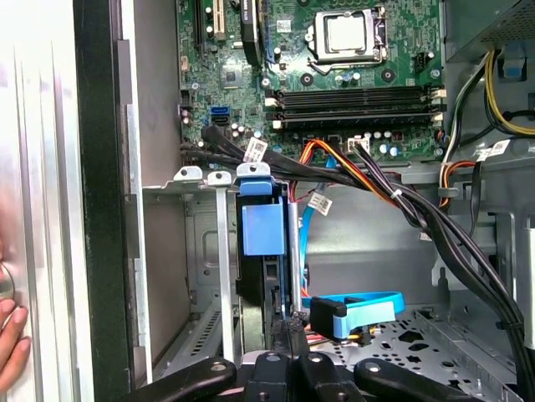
> What would you say the width of the blue plastic block seen at (262, 219) is? Use a full sentence.
In reality, the blue plastic block seen at (262, 219) is 2.1 centimetres wide.
> Which sits closer to the camera, the blue plastic block seen at (262, 219) or the blue carrier bracket seen at (337, 314), in this frame? Use a full sentence.
Between the blue plastic block seen at (262, 219) and the blue carrier bracket seen at (337, 314), the one closer to the camera is the blue carrier bracket.
